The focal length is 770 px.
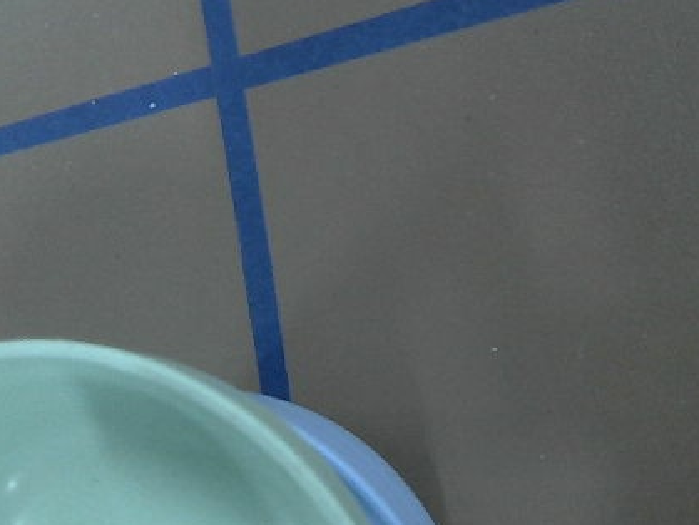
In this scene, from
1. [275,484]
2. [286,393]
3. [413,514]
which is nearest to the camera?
[275,484]

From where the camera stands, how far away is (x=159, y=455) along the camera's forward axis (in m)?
0.189

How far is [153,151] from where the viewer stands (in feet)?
0.810

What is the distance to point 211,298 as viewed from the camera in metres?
0.241

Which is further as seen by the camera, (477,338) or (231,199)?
(231,199)

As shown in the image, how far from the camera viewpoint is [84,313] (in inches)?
10.28

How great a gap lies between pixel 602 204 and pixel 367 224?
0.064 metres

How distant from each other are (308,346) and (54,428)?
7.5cm

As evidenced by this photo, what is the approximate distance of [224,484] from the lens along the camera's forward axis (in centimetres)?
18.7

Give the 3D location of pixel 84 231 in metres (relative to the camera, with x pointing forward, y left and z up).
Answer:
(0.259, 0.089, 0.010)

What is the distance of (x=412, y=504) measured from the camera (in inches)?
8.28

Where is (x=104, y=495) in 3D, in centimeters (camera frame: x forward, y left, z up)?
(19.3, 6.1, -5.8)

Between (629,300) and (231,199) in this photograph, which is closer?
(629,300)

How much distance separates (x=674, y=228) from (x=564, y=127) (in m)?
0.037

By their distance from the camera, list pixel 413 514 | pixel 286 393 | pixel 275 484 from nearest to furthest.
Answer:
pixel 275 484
pixel 413 514
pixel 286 393

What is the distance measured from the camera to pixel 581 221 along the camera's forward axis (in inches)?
7.82

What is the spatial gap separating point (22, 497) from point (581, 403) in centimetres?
14.5

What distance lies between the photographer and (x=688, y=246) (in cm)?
19.0

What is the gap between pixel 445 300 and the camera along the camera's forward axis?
0.699 feet

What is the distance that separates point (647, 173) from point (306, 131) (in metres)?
0.094

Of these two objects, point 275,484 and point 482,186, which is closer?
point 275,484

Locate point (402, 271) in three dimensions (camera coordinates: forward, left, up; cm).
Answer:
(21.7, -1.5, -0.3)

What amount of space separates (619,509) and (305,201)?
0.119m
